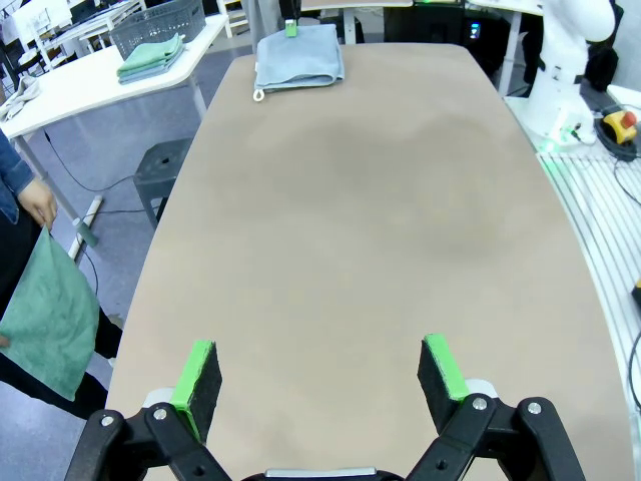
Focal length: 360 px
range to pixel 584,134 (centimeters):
69.1
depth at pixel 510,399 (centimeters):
31.0
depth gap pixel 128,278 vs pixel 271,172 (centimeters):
103.8
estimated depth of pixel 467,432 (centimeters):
7.9
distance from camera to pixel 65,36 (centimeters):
259.9
